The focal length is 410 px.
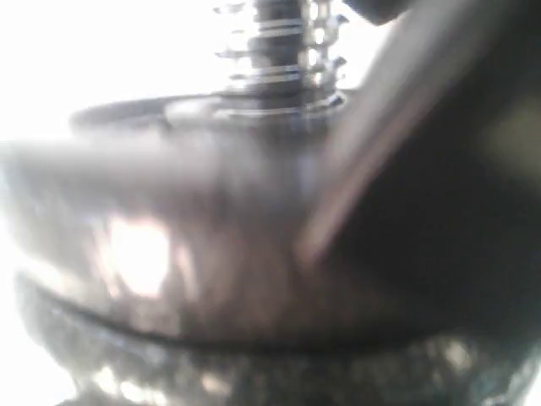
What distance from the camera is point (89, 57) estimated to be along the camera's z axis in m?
0.192
